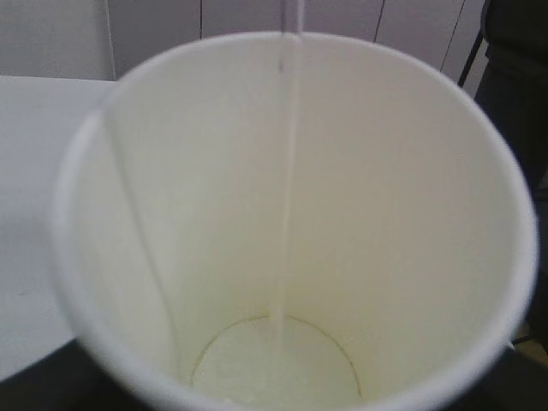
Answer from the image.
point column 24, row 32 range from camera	33.9 in
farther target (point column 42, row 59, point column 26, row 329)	point column 42, row 59
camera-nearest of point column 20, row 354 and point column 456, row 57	point column 20, row 354
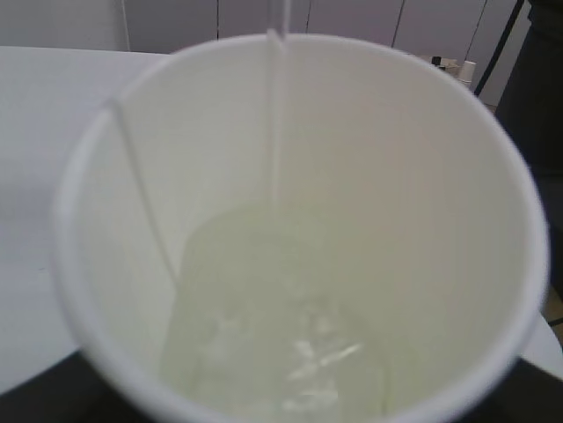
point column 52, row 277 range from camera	9.4 in
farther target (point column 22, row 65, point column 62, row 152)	point column 22, row 65
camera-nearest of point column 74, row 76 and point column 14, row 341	point column 14, row 341
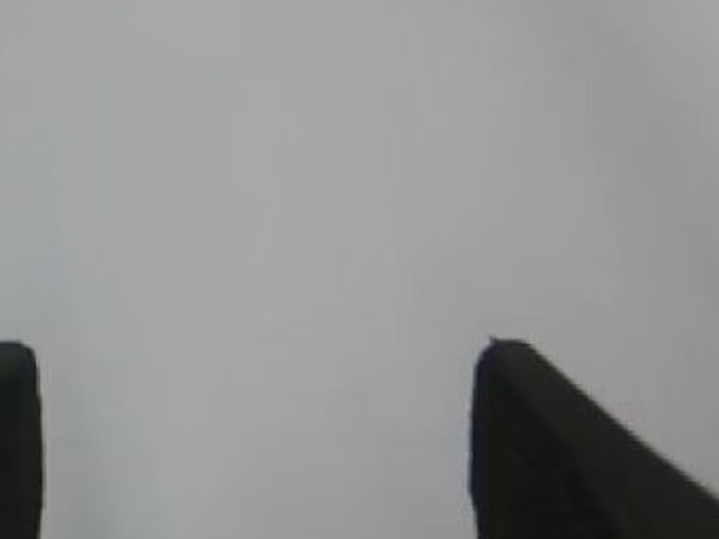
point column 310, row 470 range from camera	14.0 in
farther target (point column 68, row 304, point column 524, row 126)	point column 524, row 126
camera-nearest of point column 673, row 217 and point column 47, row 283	point column 47, row 283
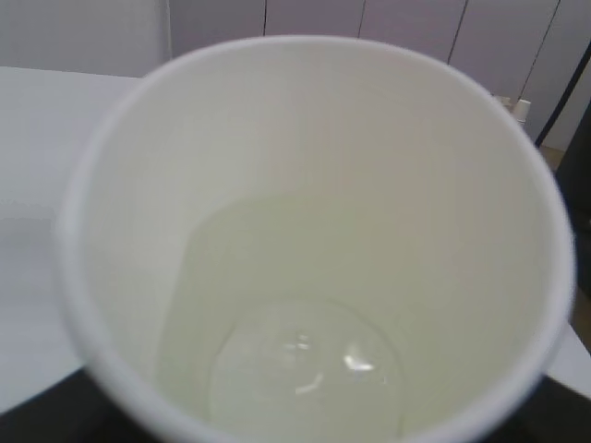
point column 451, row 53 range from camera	76.4 in
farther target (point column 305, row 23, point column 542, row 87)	point column 542, row 87
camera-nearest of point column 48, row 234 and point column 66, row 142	point column 48, row 234
